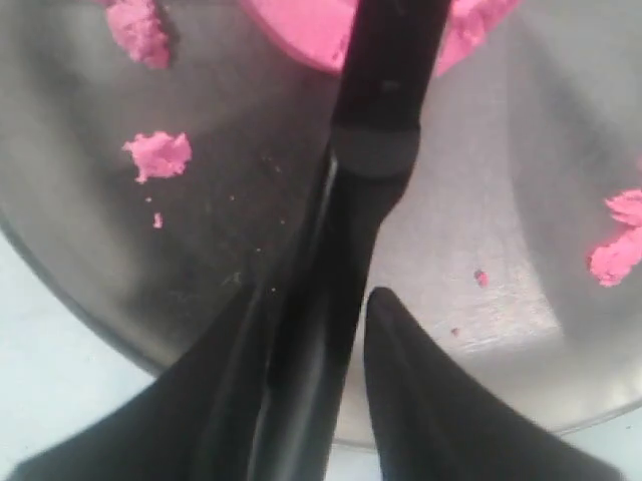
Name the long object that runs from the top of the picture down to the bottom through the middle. a smooth black handle
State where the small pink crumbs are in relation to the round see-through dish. The pink crumbs are in the round see-through dish.
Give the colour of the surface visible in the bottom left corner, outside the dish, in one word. White
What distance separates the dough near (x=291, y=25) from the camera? 11.4cm
